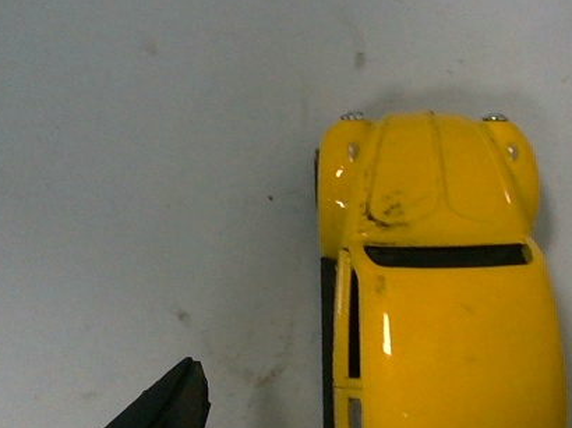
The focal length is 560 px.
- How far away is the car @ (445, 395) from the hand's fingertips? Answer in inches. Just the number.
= 0.6
